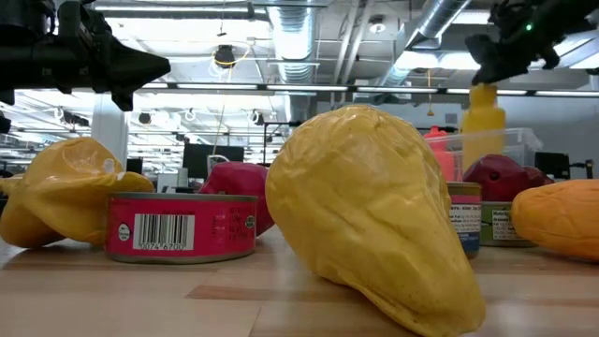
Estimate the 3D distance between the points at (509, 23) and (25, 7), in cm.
70.0
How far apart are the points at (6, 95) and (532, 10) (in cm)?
75.9
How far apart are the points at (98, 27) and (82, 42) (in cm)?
12.4
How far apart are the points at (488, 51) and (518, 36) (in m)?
0.06
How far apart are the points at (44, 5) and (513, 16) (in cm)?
70.1
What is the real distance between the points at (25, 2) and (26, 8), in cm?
0.8
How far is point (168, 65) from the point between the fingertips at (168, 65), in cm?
1.0
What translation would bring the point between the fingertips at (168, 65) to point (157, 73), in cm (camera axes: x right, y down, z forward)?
-1.6, 1.1, -0.1
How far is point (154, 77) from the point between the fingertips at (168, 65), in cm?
2.6
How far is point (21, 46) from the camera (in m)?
0.38
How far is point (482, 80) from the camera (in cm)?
56.5
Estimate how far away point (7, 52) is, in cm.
37.5
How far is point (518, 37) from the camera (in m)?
0.49
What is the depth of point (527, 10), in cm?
47.3
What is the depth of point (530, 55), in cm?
49.3
